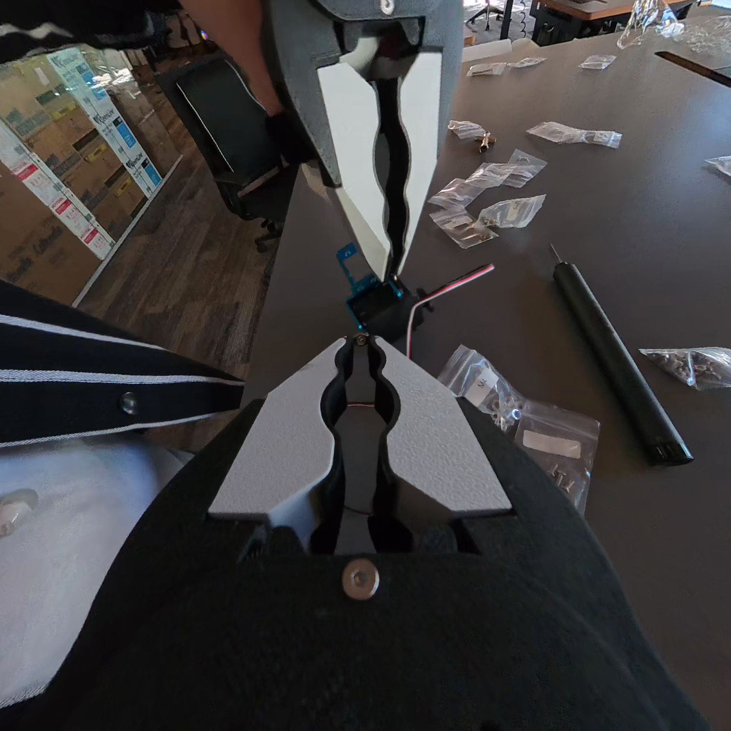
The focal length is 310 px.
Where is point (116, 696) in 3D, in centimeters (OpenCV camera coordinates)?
(-3.2, 4.2, 3.9)

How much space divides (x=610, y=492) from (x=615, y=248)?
21.4 centimetres

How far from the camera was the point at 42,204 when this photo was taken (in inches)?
80.02

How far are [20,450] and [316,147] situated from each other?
0.678 feet

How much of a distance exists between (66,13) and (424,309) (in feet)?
0.872

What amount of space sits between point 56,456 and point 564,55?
90.4cm

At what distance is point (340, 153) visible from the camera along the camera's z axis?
0.135 metres

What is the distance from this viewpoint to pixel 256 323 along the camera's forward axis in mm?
1814

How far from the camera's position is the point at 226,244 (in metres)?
2.351

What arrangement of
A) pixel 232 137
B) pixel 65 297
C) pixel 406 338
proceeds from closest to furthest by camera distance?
pixel 406 338, pixel 232 137, pixel 65 297

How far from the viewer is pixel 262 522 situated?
0.206 ft

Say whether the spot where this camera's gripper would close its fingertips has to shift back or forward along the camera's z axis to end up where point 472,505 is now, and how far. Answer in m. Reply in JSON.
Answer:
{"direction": "back", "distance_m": 0.088}

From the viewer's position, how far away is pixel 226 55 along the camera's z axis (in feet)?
5.103

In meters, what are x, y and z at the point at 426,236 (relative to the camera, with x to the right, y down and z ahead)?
(0.062, -0.131, 0.312)

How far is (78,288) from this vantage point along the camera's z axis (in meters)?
2.204

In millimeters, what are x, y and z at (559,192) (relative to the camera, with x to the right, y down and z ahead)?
(204, -182, 322)

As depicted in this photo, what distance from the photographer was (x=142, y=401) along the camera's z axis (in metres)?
0.190

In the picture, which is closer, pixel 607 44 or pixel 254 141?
pixel 607 44

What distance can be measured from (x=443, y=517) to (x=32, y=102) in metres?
3.455

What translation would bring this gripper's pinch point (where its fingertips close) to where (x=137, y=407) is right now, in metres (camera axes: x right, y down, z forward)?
(-0.138, 0.039, 0.034)

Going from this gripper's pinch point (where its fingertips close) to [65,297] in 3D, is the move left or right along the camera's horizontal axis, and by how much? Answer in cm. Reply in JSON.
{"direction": "left", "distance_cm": 207.0}

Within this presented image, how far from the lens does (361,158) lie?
140mm

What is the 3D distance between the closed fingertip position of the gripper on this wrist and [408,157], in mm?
94

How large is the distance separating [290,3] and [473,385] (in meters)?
0.181

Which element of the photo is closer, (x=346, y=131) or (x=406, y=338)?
(x=346, y=131)

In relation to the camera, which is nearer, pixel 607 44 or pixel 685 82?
pixel 685 82

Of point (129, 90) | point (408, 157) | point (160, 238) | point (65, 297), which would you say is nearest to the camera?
point (408, 157)
